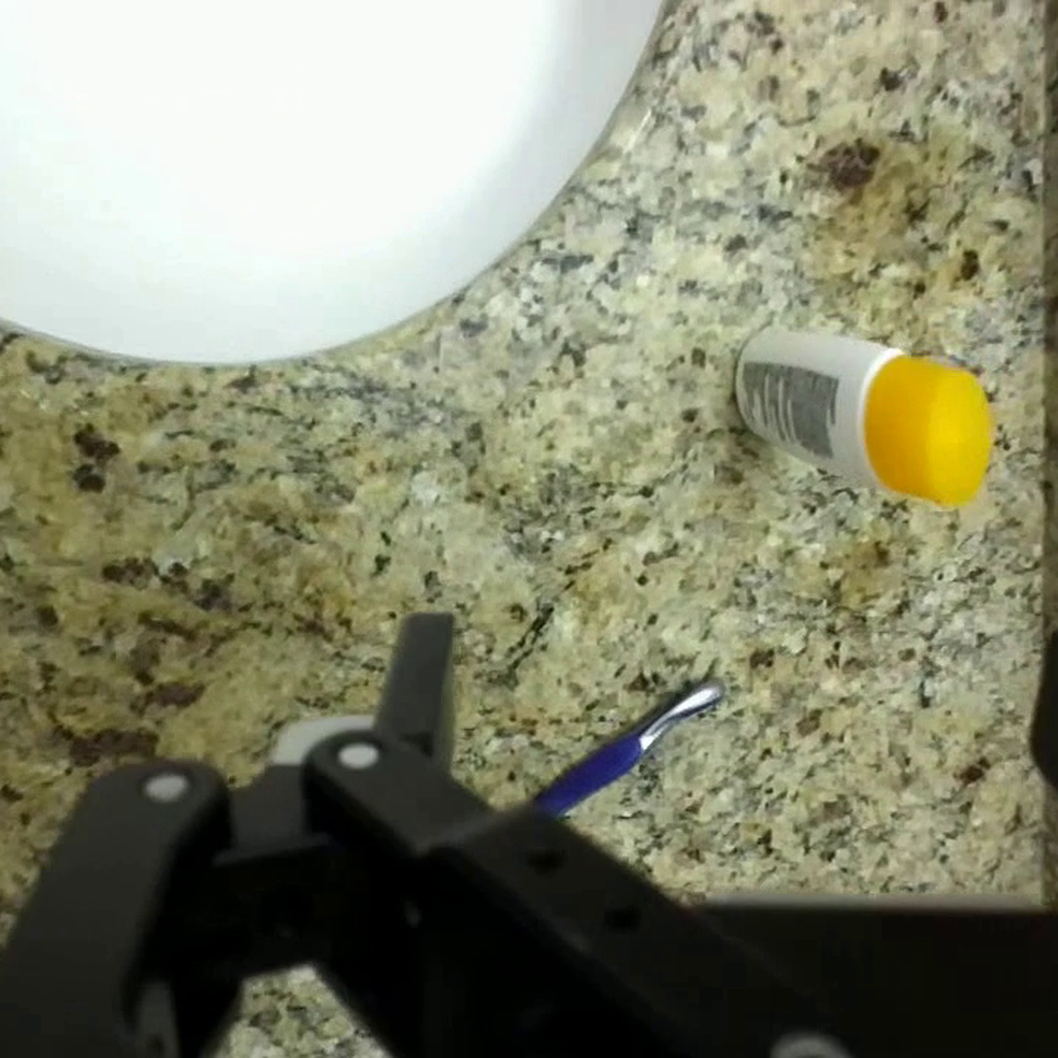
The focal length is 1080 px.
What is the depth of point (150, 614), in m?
0.358
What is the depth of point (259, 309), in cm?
34.3
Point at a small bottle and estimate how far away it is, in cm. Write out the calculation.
Position in the image: (861, 406)
Edges: (846, 478), (880, 344)
Span in the image = √((880 − 846)² + (478 − 344)²) = 138 px
True span ≈ 4.1 cm
Distance from the camera = focal length × true span ÷ span in the image = 1080 × 4.1 ÷ 138 = 32.1 cm
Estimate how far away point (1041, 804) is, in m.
0.475
